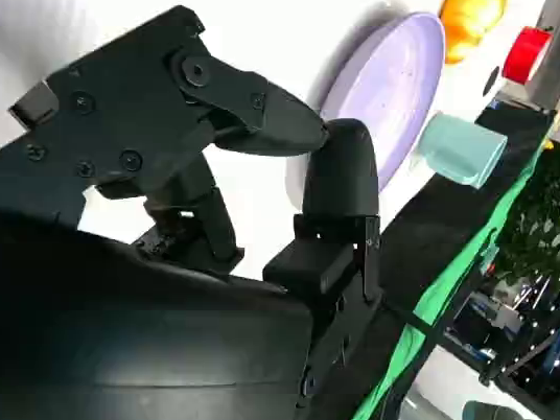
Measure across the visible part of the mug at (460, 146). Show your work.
Real size ≈ 8.2 cm
Edges: (447, 177), (471, 122)
Size in the image = √((471 - 447)² + (177 - 122)²) = 60 px
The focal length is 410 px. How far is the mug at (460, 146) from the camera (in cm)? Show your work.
Distance = focal length × real size / size in the image = 410 × 8.2 / 60 = 56.0 cm
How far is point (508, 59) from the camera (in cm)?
73.4
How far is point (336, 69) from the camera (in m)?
0.29
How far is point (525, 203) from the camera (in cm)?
419.6
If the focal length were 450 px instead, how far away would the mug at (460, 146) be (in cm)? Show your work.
Distance = focal length × real size / size in the image = 450 × 8.2 / 60 = 61.5 cm
